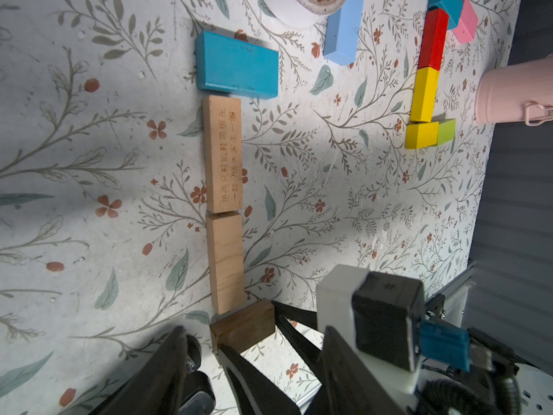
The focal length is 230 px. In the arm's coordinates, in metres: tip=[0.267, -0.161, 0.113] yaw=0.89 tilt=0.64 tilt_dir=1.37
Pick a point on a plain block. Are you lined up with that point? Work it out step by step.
Plain block: at (226, 263)
Where the gripper would land, going straight down: (181, 258)
Offset right in the image ≈ 0.030 m
Offset up in the image ≈ -0.007 m
Image right, in the arm's axes = (cos(yaw), sin(yaw)) = (cos(0.89), sin(0.89)) = (0.629, 0.777)
Image up, in the arm's axes = (-sin(yaw), cos(yaw)) = (-0.777, 0.629)
Move = offset right × image right + offset up × image up = 0.030 × (0.629, 0.777) + (-0.007) × (-0.777, 0.629) = (0.024, 0.019) m
Goal = tip + move = (0.267, -0.161) + (0.024, 0.019) = (0.291, -0.142) m
Distance to move = √(0.024² + 0.019²) = 0.031 m
Lined up (within 0.02 m)? 0.031 ≥ 0.02, so no
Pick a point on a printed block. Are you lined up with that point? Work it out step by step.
Printed block: at (222, 155)
Where the gripper would land, going straight down: (181, 258)
Offset right in the image ≈ 0.028 m
Offset up in the image ≈ 0.070 m
Image right, in the arm's axes = (cos(yaw), sin(yaw)) = (cos(0.89), sin(0.89)) = (0.629, 0.777)
Image up, in the arm's axes = (-sin(yaw), cos(yaw)) = (-0.777, 0.629)
Move = offset right × image right + offset up × image up = 0.028 × (0.629, 0.777) + 0.070 × (-0.777, 0.629) = (-0.037, 0.066) m
Goal = tip + move = (0.267, -0.161) + (-0.037, 0.066) = (0.230, -0.095) m
Distance to move = √((-0.037)² + 0.066²) = 0.076 m
Lined up (within 0.02 m)? 0.076 ≥ 0.02, so no
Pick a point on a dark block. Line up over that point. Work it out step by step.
Dark block: at (241, 329)
Where the gripper would land, going straight down: (181, 258)
Offset right in the image ≈ 0.042 m
Offset up in the image ≈ -0.065 m
Image right, in the arm's axes = (cos(yaw), sin(yaw)) = (cos(0.89), sin(0.89)) = (0.629, 0.777)
Image up, in the arm's axes = (-sin(yaw), cos(yaw)) = (-0.777, 0.629)
Move = offset right × image right + offset up × image up = 0.042 × (0.629, 0.777) + (-0.065) × (-0.777, 0.629) = (0.077, -0.008) m
Goal = tip + move = (0.267, -0.161) + (0.077, -0.008) = (0.344, -0.169) m
Distance to move = √(0.077² + (-0.008)²) = 0.077 m
Lined up to begin with (within 0.02 m)? 0.077 ≥ 0.02, so no
